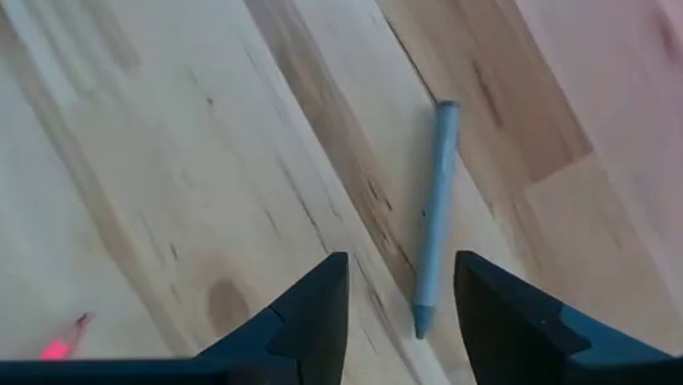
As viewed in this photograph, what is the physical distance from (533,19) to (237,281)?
0.152 m

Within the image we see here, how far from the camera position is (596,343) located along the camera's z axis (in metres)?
0.061

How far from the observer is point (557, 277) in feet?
0.511

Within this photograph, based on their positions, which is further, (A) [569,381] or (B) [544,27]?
(B) [544,27]

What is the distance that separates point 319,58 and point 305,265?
0.265 feet

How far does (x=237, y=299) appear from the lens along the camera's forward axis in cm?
17.5

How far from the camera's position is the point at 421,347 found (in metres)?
0.164

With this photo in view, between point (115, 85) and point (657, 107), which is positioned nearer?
point (657, 107)

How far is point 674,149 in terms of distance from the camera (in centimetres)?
14.9

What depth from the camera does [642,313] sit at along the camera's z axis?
0.152 metres

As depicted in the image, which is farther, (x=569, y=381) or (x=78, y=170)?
(x=78, y=170)

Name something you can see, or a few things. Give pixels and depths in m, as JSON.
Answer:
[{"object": "short grey crayon", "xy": [430, 215], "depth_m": 0.159}]

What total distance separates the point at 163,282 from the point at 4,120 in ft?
0.318

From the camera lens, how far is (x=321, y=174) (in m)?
0.168

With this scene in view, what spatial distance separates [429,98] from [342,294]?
0.101 metres

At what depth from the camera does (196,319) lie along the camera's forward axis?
17.7 centimetres

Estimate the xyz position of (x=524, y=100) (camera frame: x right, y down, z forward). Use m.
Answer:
(0.068, -0.034, 0.156)

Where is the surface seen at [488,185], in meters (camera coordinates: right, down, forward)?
(0.056, -0.003, 0.159)
